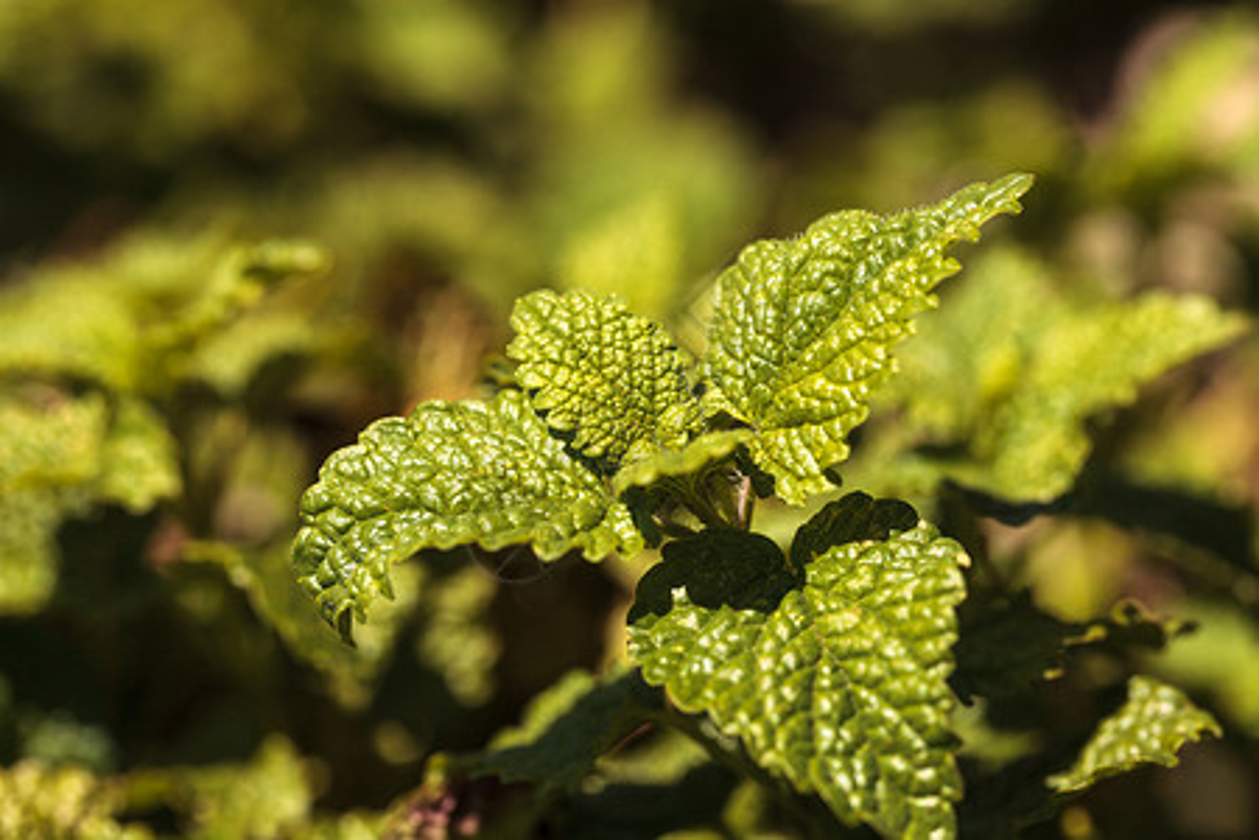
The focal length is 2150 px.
Based on this photo, what's the distance between the sunlit leaf @ (829, 326) and the young leaf @ (449, 499)?
a) 10.3 cm b) 2.2 cm c) 4.8 cm d) 22.2 cm
c
What's the distance from my viewpoint to the sunlit leaf @ (829, 326)?
a) 36.5 cm b) 24.6 cm
b
